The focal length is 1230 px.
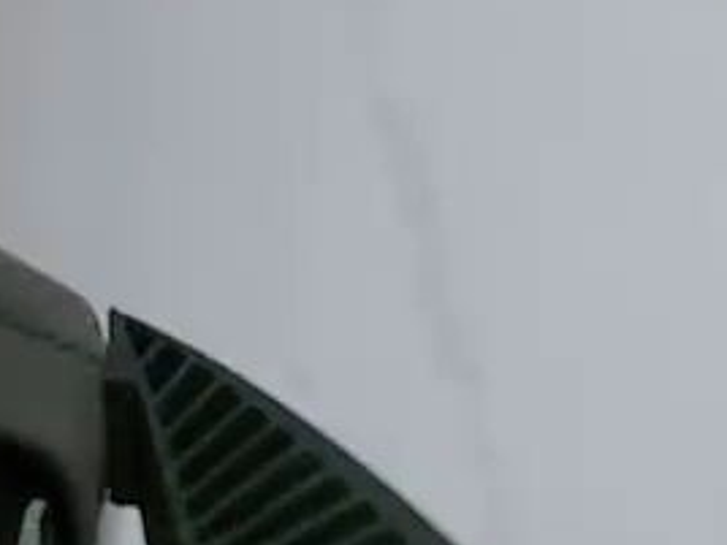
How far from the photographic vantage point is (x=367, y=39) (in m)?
0.76

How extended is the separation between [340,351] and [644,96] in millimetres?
213

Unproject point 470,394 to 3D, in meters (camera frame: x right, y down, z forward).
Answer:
(0.054, 0.062, 0.661)

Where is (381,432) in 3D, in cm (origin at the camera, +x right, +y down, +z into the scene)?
(0.8, 8.4, 67.7)

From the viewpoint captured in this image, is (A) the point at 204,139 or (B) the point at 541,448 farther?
(A) the point at 204,139

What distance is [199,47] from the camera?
83.0 cm

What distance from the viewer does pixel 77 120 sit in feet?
2.84

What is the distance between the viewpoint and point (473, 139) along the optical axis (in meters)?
0.71

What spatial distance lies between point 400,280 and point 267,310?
0.283 feet

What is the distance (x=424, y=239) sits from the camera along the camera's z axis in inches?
27.77

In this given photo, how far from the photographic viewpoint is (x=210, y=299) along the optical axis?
2.491 feet

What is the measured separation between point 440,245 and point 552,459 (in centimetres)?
13.2

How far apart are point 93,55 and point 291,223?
23.6 cm

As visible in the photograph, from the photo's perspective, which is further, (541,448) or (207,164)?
(207,164)

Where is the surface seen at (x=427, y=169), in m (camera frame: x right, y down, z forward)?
(0.037, -0.059, 0.718)

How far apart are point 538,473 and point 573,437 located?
0.079 ft

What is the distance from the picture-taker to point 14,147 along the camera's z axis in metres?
0.89

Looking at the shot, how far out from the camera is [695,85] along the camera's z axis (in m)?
0.66

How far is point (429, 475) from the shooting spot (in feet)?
2.15

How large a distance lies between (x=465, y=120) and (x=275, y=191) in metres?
0.13
